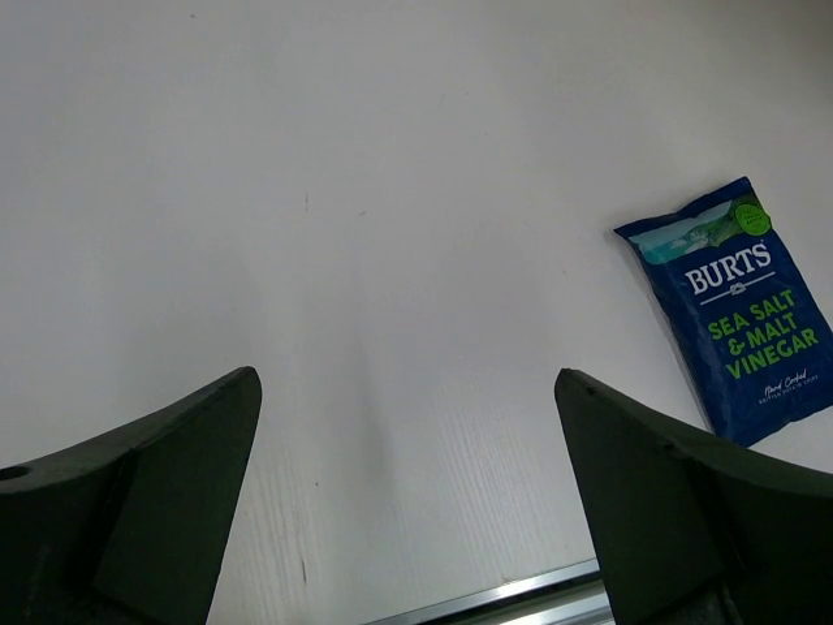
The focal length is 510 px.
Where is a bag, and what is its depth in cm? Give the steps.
Position in the image: (750, 328)
Endpoints: (687, 206), (793, 421)
Size in the image = √((793 - 687)² + (421 - 206)²) = 240 px
True size ≈ 18.7 cm
Depth = focal length · true size / size in the image = 510 · 18.7 / 240 = 39.7 cm
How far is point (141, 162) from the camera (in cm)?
40.9
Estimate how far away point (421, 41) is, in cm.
46.0
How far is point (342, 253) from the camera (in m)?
0.40
